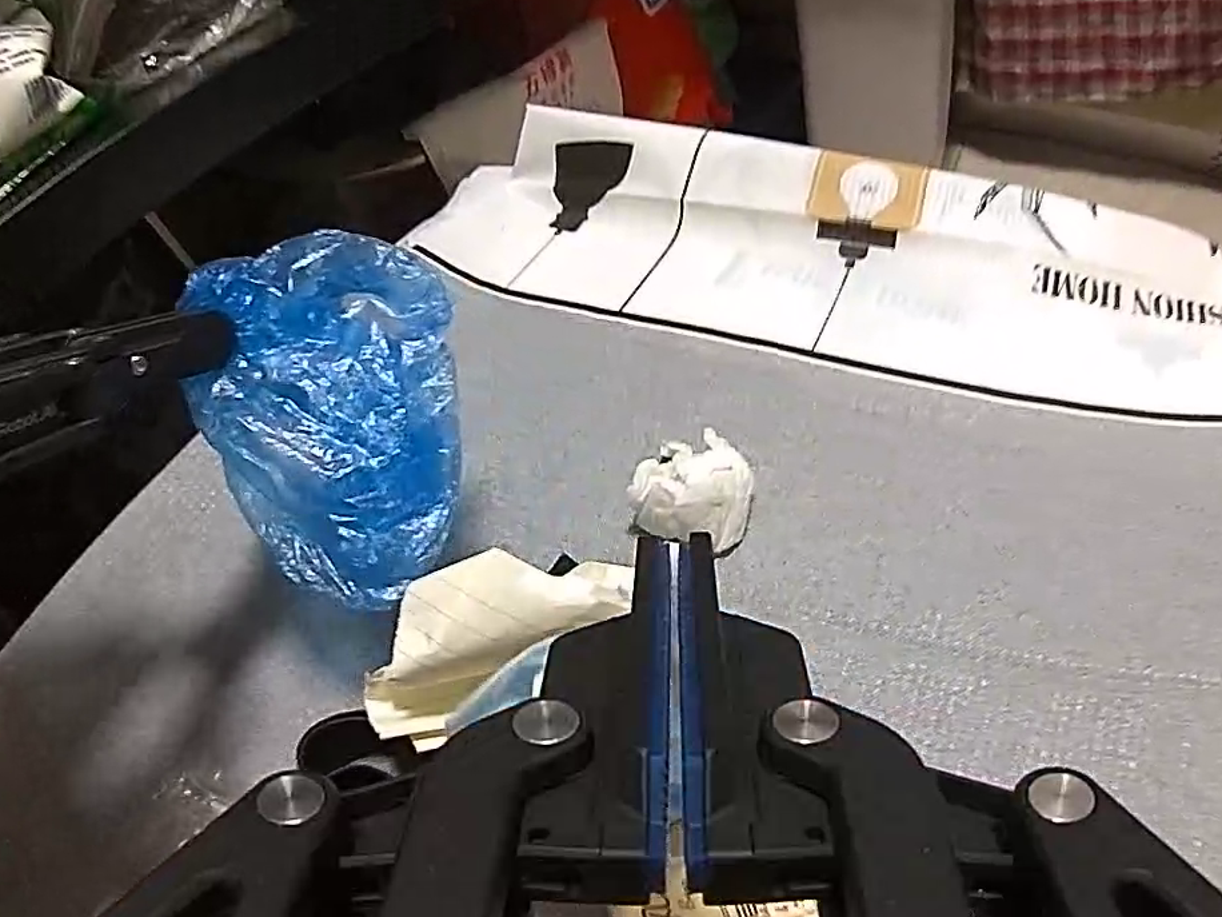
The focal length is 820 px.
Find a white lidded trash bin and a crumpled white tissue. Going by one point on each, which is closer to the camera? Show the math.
White lidded trash bin: at (879, 38), depth ≈ 85.7 cm
Crumpled white tissue: at (695, 494), depth ≈ 27.7 cm
Comparison: 27.7 < 85.7
Answer: crumpled white tissue
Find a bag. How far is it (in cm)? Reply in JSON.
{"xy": [339, 411], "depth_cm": 22.6}
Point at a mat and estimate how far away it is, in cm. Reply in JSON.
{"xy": [1006, 558], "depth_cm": 26.2}
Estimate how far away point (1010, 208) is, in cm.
38.4
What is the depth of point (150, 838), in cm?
20.6
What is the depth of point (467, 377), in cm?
37.3
